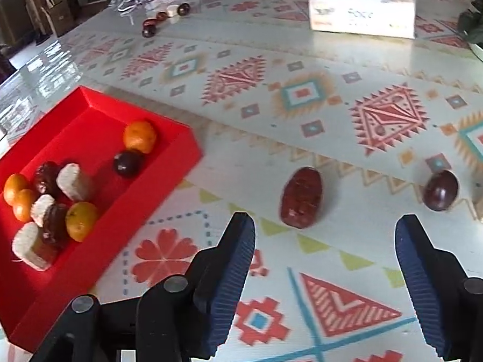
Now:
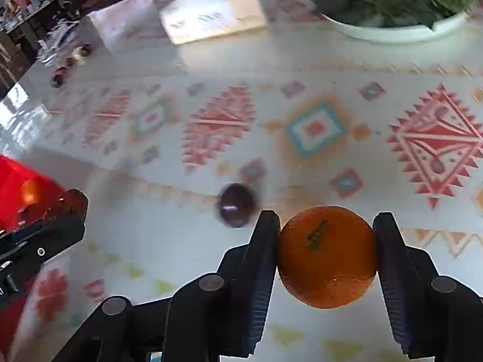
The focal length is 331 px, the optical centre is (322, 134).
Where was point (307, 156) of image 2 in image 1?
out of view
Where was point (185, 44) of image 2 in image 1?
[322, 33]
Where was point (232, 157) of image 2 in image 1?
[413, 149]
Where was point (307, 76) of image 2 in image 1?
[466, 94]
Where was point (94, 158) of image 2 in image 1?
[226, 118]
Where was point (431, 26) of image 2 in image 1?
out of view
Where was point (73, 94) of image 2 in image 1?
[175, 49]
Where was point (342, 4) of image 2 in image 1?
out of view
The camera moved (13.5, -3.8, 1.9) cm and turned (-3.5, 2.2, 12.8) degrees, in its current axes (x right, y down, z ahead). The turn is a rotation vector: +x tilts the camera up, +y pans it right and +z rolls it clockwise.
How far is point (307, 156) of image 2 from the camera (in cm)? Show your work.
Match in image 1: out of view, so can't triangulate
Depth ≈ 23.4 cm
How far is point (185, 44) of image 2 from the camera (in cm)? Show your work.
Match in image 1: (322, 33)
Lens distortion: too large to triangulate
Depth ≈ 40.9 cm
